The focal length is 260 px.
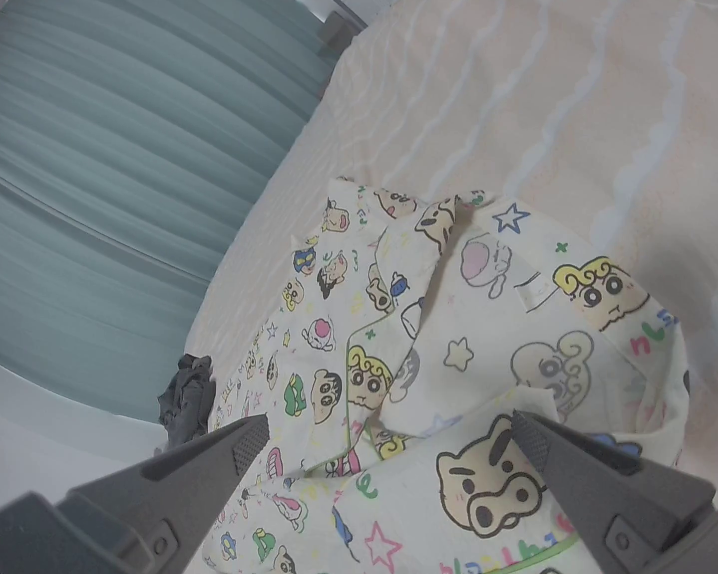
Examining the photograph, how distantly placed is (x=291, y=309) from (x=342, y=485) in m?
0.245

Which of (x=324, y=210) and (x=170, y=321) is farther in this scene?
(x=170, y=321)

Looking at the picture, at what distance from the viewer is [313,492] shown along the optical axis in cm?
15.3

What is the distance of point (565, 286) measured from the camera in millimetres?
111

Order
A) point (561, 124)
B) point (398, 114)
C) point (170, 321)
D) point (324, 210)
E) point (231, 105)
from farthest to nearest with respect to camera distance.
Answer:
point (170, 321) → point (231, 105) → point (324, 210) → point (398, 114) → point (561, 124)

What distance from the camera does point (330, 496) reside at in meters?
0.139

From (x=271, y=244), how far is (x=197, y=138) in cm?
114.2

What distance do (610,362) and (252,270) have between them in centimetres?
69.4

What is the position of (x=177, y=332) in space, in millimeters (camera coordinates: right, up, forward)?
(-1322, -322, 1663)

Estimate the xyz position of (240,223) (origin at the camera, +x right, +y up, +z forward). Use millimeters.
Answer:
(-735, 388, 1512)

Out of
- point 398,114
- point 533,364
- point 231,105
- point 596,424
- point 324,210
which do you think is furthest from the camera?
point 231,105

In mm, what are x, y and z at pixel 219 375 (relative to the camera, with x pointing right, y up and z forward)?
(-333, -208, 561)

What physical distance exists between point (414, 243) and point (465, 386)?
0.103m

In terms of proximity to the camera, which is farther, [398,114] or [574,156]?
[398,114]

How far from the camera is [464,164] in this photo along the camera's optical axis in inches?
8.30

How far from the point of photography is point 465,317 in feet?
0.508

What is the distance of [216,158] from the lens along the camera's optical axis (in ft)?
4.180

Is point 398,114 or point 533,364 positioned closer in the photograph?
point 533,364

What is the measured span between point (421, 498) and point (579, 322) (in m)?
0.114

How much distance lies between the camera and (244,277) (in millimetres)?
706

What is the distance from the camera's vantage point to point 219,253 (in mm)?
1545

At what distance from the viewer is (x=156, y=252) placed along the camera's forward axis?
53.74 inches

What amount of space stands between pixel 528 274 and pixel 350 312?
15.6 cm
